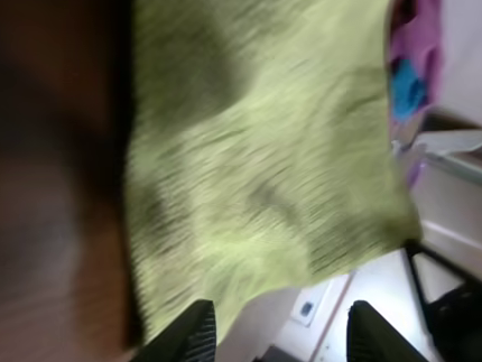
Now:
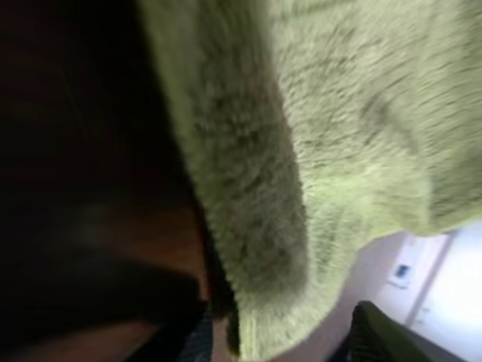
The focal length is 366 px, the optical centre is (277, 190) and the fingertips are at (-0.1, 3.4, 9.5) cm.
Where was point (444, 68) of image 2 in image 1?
[318, 159]
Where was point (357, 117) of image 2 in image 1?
[244, 201]
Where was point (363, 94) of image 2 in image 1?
[251, 185]
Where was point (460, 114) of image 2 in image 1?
[329, 192]
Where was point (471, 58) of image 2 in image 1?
[334, 155]
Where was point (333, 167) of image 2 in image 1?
[226, 235]
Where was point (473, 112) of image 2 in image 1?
[337, 190]
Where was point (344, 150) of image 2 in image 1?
[234, 223]
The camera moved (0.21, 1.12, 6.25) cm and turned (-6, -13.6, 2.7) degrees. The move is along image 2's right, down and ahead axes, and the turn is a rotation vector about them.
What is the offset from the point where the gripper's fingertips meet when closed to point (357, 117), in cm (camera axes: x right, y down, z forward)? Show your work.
Same point in image 1: (244, 201)
Lens distortion: small
Without the rotation = (244, 201) rotated by (6, 13.6, -2.7) degrees = (331, 162)
Shift in y = 162 − 117 = 45 px
Pixels from centre = 162 − 190 = -28 px
Depth = (focal length × move down − pixels from centre × move ahead) ÷ shift = (366 × 1.12 − (-28) × 6.25) ÷ 45 = (409.92 − (-175)) ÷ 45 = 584.92 ÷ 45 = 13.0 cm
Right of the camera = (x − centre x) × depth ÷ focal length = (357 − 277) × 13.0 ÷ 366 = 2.8 cm
Down from the camera = (y − centre y) × depth ÷ focal length = (117 − 190) × 13.0 ÷ 366 = -2.6 cm
Offset = (right, down, depth) − fingertips = (2.8, -2.6, 13.0) − (-0.1, 3.4, 9.5) = (2.9, -6.0, 3.5) cm
Is that point where the fingertips would close? no
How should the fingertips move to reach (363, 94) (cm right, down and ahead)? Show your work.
Same point in image 1: (251, 185)
Lens distortion: small
Without the rotation = (251, 185) rotated by (6, 13.6, -2.7) degrees = (338, 145)
Shift in y = 145 − 94 = 51 px
Pixels from centre = 145 − 190 = -45 px
Depth = (focal length × move down − pixels from centre × move ahead) ÷ shift = (366 × 1.12 − (-45) × 6.25) ÷ 51 = (409.92 − (-281.25)) ÷ 51 = 691.17 ÷ 51 = 13.6 cm
Right of the camera = (x − centre x) × depth ÷ focal length = (363 − 277) × 13.6 ÷ 366 = 3.2 cm
Down from the camera = (y − centre y) × depth ÷ focal length = (94 − 190) × 13.6 ÷ 366 = -3.6 cm
Offset = (right, down, depth) − fingertips = (3.2, -3.6, 13.6) − (-0.1, 3.4, 9.5) = (3.3, -7.0, 4.1) cm
Is that point where the fingertips would close? no
